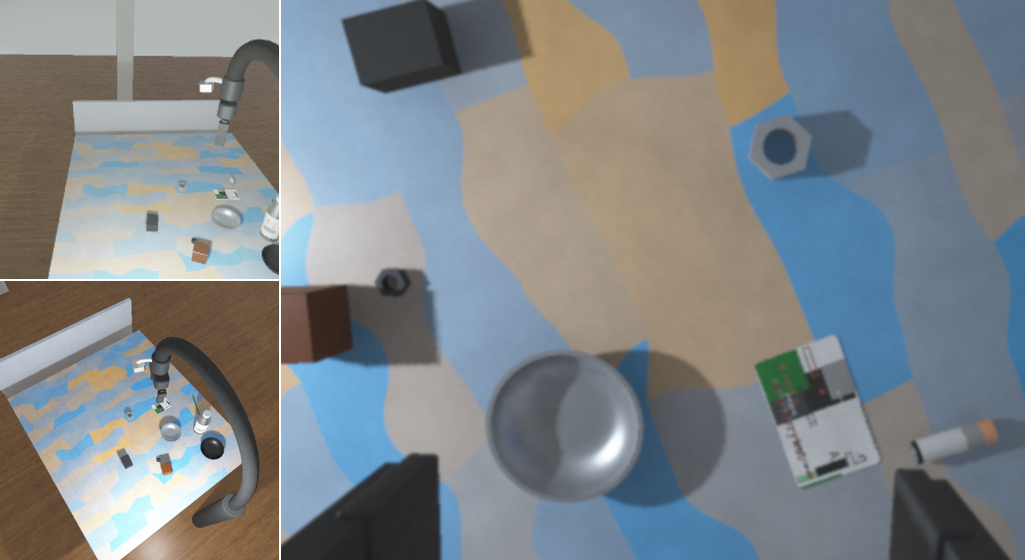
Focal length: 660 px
So how far is the block at pixel (402, 46) from the nut at pixel (795, 133) in inches? A rough figure will do. Roughly 9 inches
Depth to the battery at pixel (952, 441), please. Use inches. A rough figure will do. Roughly 15 inches
distance camera the cube at pixel (295, 324)
Use inches. A rough figure will do. Roughly 15 inches
Give the depth of the nut at pixel (795, 133) relative to the camera. Use inches. A rough figure will do. Roughly 15 inches
Checking: how far is the spot at pixel (786, 297) from my camera right now in inches? A rough figure will do. Roughly 16 inches
Guess how far the bowl at pixel (563, 426) is from the lens. Use inches. A rough figure will do. Roughly 16 inches
How far away does the card at pixel (816, 413) sit from the point where this was shot in inches? A rough figure will do. Roughly 16 inches
Let me know the depth of the block at pixel (402, 46). Use inches. A rough figure will do. Roughly 15 inches
